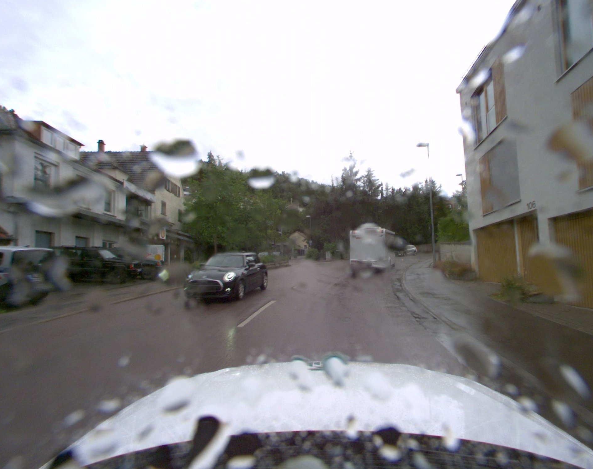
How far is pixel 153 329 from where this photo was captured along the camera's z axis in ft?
19.3

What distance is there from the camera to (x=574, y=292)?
7022mm

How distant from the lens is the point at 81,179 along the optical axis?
19.5 m

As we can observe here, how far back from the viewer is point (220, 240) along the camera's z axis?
33.8 meters

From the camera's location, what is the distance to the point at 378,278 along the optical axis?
14.6 meters

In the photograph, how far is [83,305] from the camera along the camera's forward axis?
8.32m

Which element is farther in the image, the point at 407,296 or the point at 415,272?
the point at 415,272

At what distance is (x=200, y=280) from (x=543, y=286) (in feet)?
30.3

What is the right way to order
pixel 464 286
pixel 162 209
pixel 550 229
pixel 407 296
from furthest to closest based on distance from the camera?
1. pixel 162 209
2. pixel 464 286
3. pixel 407 296
4. pixel 550 229

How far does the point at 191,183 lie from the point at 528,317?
52.0ft

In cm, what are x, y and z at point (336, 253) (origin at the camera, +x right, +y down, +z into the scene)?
(472, 211, 3414)

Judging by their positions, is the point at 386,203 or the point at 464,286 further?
the point at 386,203

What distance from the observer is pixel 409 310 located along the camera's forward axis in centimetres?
731

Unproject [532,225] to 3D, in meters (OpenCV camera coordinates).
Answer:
(7.62, -0.29, 9.24)

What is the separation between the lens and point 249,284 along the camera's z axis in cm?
948

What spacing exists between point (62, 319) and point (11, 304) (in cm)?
411

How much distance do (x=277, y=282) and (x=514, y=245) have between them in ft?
30.6

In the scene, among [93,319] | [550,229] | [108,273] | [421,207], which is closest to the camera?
[93,319]

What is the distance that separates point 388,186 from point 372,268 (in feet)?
111

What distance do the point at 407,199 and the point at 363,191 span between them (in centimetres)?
1098

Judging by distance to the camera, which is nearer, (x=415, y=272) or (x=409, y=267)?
(x=415, y=272)

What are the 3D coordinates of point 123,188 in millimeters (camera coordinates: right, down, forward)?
(-12497, -3284, 23057)

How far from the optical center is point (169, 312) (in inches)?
299
